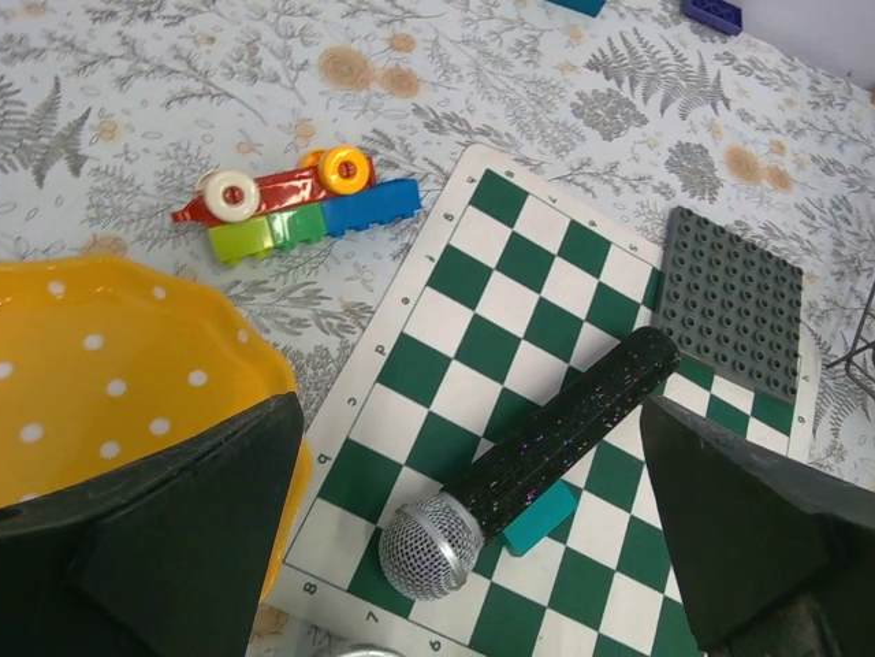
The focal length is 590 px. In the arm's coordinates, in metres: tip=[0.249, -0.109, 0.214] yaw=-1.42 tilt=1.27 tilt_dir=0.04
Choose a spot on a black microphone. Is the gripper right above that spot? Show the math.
Black microphone: pixel (550, 452)
Spot straight below the gripper: (348, 495)
Error right in the image ≈ 0.107 m
Error up in the image ≈ 0.024 m
Image right, in the arm's axes = (cos(yaw), sin(yaw)) = (cos(-1.42), sin(-1.42)) = (0.150, -0.989)
Image up, in the arm's axes = (-sin(yaw), cos(yaw)) = (0.989, 0.150)
Move = error right * image right + error up * image up = 0.107 * (0.150, -0.989) + 0.024 * (0.989, 0.150) = (0.040, -0.102) m
Target = tip + move = (0.249, -0.109) + (0.040, -0.102) = (0.289, -0.211) m
Length of the move = sqrt(0.040^2 + (-0.102)^2) = 0.110 m
Lined up (within 0.02 m)? 0.110 >= 0.02, so no
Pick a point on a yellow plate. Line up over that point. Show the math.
Yellow plate: pixel (43, 383)
Spot straight below the gripper: (348, 495)
Error right in the image ≈ -0.143 m
Error up in the image ≈ 0.038 m
Image right, in the arm's axes = (cos(yaw), sin(yaw)) = (cos(-1.42), sin(-1.42)) = (0.150, -0.989)
Image up, in the arm's axes = (-sin(yaw), cos(yaw)) = (0.989, 0.150)
Move = error right * image right + error up * image up = -0.143 * (0.150, -0.989) + 0.038 * (0.989, 0.150) = (0.016, 0.147) m
Target = tip + move = (0.249, -0.109) + (0.016, 0.147) = (0.265, 0.038) m
Length of the move = sqrt(0.016^2 + 0.147^2) = 0.148 m
Lined up before moving (within 0.02 m)? 0.148 >= 0.02, so no
